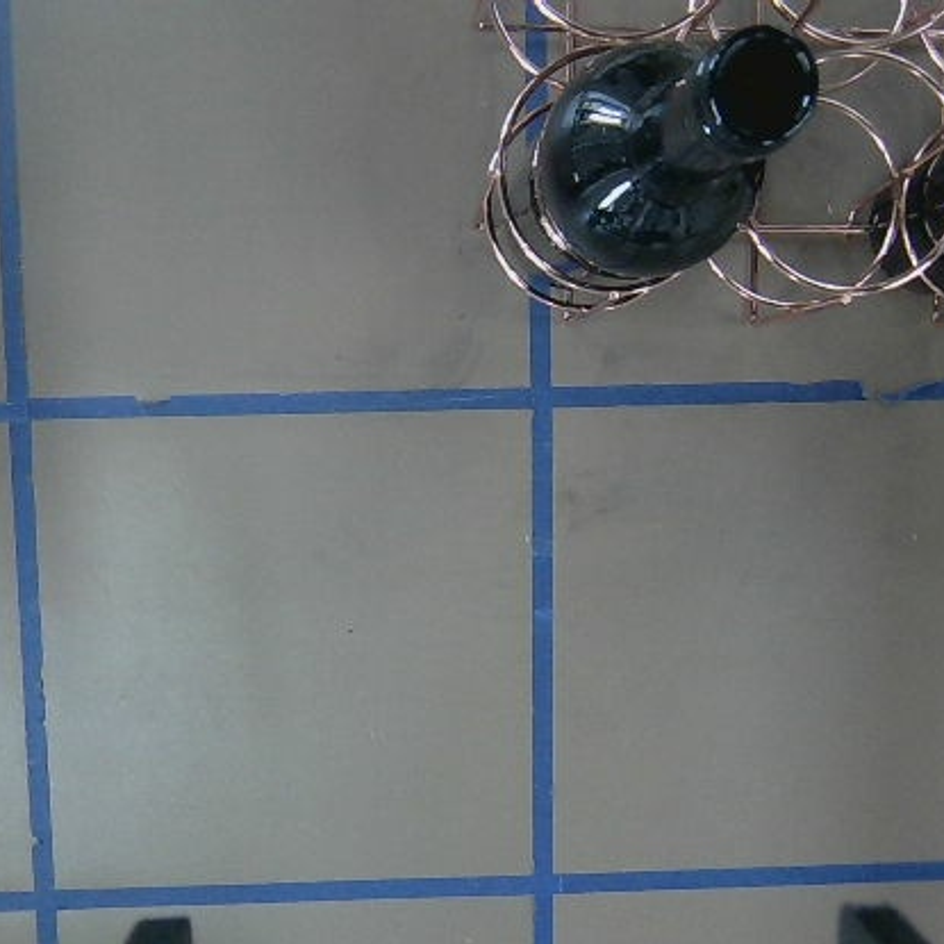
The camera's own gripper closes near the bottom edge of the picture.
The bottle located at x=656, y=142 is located 22 cm from the end effector's fingertips.
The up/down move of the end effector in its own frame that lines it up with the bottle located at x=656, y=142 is 15 cm up.
